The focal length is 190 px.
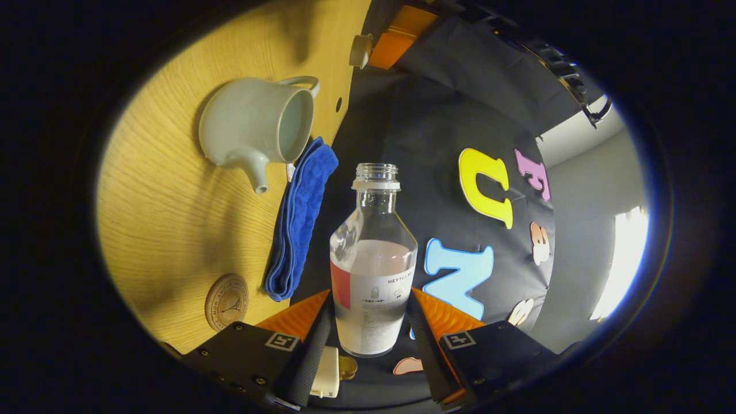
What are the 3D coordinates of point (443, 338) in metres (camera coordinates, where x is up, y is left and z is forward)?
(-0.066, -0.035, 0.061)

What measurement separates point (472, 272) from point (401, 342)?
0.330 metres

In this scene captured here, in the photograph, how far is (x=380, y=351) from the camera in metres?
0.107

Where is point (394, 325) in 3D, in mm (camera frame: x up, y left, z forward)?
(-88, -18, 103)

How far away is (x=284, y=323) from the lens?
0.251 ft

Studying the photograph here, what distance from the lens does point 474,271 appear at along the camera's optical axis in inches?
19.38

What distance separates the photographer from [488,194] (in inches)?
23.34

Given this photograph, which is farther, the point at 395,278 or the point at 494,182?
the point at 494,182

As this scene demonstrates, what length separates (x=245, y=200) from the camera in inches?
6.05

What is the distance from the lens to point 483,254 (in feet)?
1.684

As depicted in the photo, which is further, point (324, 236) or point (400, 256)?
point (324, 236)

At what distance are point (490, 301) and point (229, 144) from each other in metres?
0.795

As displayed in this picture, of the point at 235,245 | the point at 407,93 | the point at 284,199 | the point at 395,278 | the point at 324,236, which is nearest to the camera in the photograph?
the point at 395,278

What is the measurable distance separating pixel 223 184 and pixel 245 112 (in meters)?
0.079

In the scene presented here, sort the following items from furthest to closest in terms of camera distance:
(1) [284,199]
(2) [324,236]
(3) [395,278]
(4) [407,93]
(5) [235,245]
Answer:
1. (4) [407,93]
2. (2) [324,236]
3. (1) [284,199]
4. (5) [235,245]
5. (3) [395,278]

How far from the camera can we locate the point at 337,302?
0.102 meters

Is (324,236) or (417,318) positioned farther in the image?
(324,236)

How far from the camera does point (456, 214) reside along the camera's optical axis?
0.531 meters

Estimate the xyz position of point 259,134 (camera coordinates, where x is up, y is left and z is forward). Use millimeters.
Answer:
(41, 52, 70)

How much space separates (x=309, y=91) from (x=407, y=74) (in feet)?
2.487

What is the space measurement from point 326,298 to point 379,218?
0.076m

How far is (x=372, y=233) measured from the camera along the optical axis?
0.317 ft

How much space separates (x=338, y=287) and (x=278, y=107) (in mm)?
112
